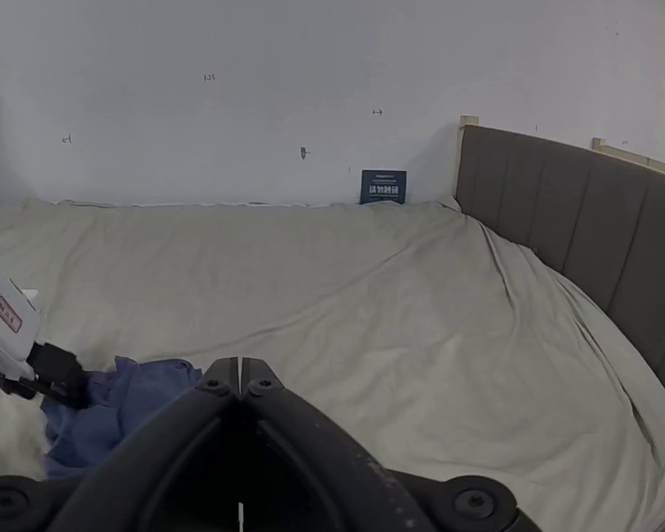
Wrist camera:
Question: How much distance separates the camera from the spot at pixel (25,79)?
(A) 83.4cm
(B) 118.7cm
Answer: A

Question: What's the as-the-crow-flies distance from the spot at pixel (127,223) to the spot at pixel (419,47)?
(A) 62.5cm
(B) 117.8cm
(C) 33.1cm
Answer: B

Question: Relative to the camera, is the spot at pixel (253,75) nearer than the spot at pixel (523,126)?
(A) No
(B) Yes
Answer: B

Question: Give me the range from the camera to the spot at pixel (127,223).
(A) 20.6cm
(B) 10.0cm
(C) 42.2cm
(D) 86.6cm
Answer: D

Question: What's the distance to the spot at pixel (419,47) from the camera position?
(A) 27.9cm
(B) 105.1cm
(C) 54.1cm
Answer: B

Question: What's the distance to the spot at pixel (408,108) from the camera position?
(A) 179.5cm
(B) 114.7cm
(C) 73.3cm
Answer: B

